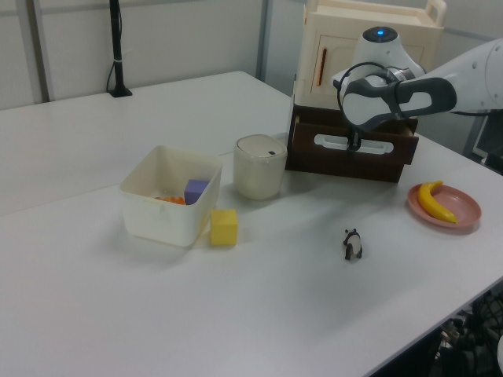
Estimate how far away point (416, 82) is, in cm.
80.4
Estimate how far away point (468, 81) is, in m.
0.744
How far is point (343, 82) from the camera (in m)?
1.084
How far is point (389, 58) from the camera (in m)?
0.947
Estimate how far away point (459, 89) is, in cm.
75.7
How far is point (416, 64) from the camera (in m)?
0.947
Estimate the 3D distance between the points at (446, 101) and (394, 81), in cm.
16.9
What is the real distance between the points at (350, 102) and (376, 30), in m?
0.168
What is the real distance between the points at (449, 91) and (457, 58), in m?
0.060
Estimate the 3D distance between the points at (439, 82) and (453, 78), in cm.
2.1
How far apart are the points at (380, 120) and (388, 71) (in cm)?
11.1
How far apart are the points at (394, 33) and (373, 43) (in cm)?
5.3
